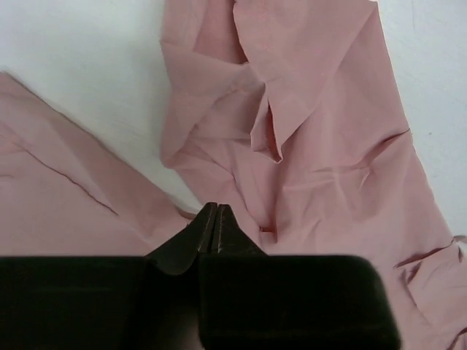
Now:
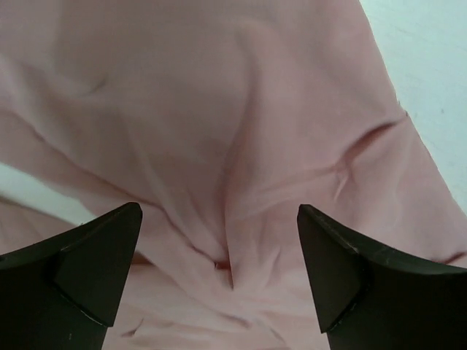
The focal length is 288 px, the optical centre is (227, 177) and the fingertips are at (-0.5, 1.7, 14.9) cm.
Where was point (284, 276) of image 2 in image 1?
[318, 239]
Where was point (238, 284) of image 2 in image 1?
[281, 240]
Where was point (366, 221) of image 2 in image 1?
[382, 207]
